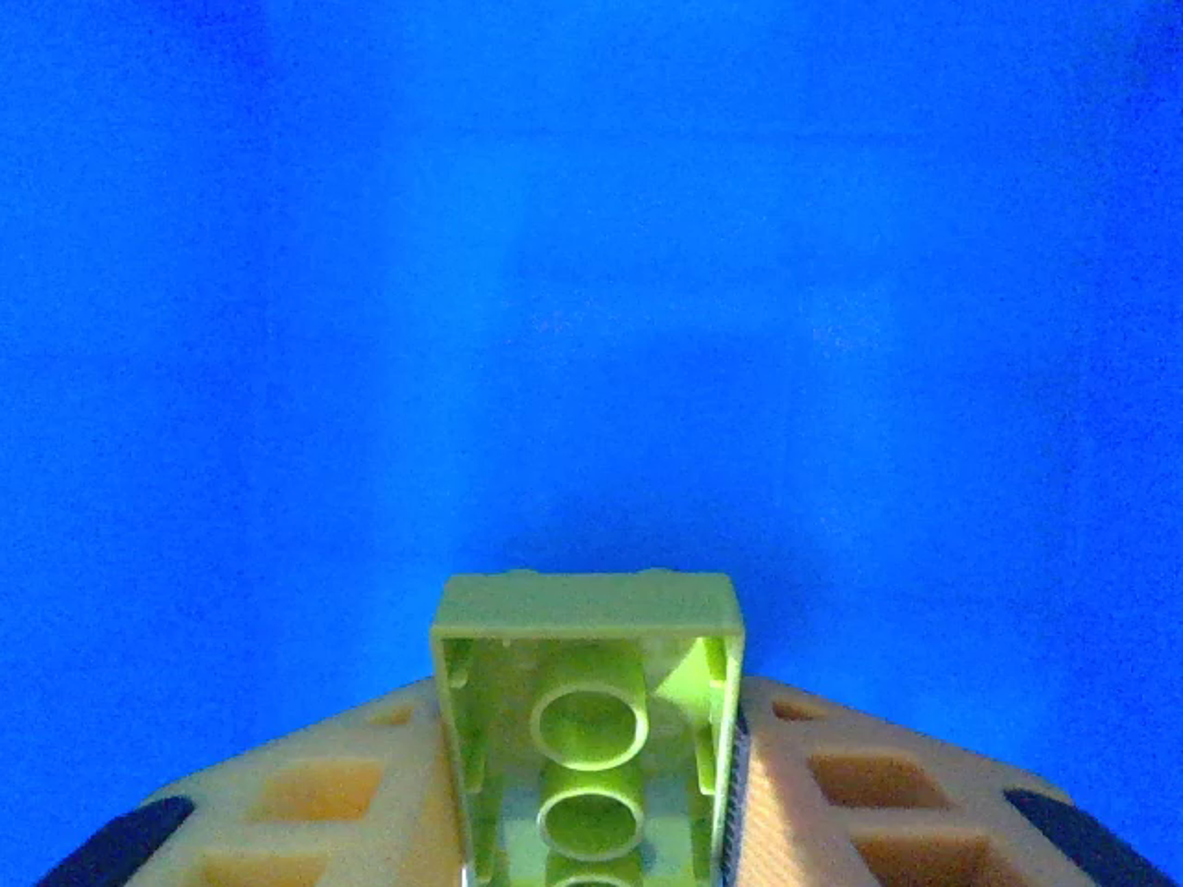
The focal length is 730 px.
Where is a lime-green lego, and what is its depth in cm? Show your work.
Location: (588, 688)
Edges: (446, 728), (732, 728)
Apparent size = 732 - 446 = 286 px
Real size: about 3.0 cm
Distance = focal length * real size / apparent size = 730 * 3.0 / 286 = 7.7 cm
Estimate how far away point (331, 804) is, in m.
0.071
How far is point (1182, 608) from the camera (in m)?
0.093
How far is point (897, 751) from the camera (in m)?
0.070
